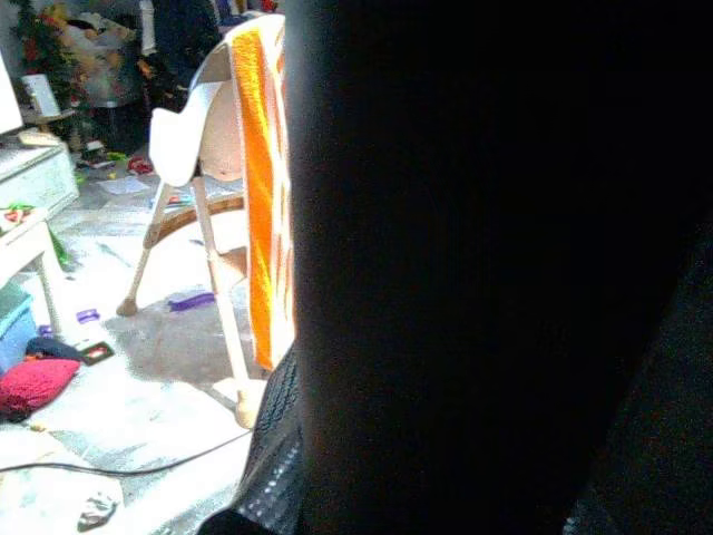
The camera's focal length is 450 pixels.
The distance between the camera and point [5, 382] comes out to 105.4 cm.
The distance between the camera and point [265, 463] comes out to 7.1 cm.
The distance between the camera and point [13, 381] comes out to 106.0 cm.
The distance between the camera and point [337, 195] comes out to 6.0 cm.
The distance between the camera and point [184, 514] comes out to 87.3 cm.
The distance between the camera and point [66, 347] comes out to 121.7 cm.
In this image, the depth of point [94, 337] is roughly 131.7 cm.
The actual distance between point [94, 337] and point [5, 382] is close to 27.6 cm.
